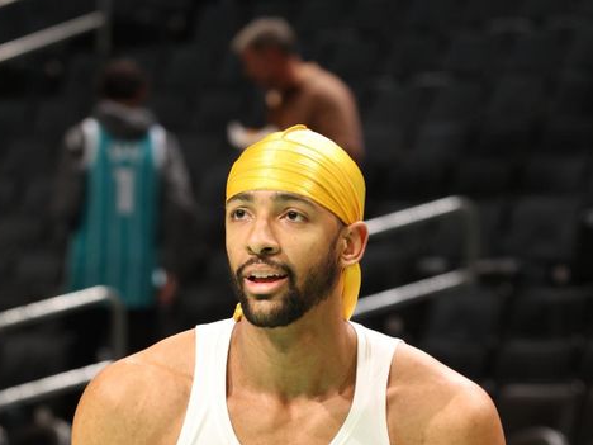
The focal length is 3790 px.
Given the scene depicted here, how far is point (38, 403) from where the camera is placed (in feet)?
51.1

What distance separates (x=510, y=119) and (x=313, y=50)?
2.90 m

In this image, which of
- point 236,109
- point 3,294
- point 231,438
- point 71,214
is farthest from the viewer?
point 236,109

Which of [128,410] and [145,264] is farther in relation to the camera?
[145,264]

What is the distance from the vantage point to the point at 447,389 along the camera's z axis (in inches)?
191

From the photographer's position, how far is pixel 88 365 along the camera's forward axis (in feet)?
49.1

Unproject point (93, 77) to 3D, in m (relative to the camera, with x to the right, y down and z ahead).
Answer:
(-1.25, -0.89, 23.29)

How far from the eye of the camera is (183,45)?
2347 cm

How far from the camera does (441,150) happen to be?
19.0 meters

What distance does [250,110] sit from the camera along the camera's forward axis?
2089 centimetres

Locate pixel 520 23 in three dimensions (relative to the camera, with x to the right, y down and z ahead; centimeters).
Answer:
(126, -112, 2137)

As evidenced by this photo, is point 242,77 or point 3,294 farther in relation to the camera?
point 242,77

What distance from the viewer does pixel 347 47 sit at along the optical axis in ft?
71.0

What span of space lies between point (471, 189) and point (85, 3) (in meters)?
6.75

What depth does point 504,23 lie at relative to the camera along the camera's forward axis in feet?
70.4

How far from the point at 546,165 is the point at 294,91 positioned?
19.8 feet

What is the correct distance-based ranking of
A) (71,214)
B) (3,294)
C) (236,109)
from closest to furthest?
1. (71,214)
2. (3,294)
3. (236,109)

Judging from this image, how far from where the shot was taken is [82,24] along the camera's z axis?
24.2 meters

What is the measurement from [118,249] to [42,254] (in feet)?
15.0

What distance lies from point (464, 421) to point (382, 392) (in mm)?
158

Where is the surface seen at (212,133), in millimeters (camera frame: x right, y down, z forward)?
(-462, -486, 20764)

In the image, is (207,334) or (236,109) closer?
(207,334)

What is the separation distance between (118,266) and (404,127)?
18.4 feet
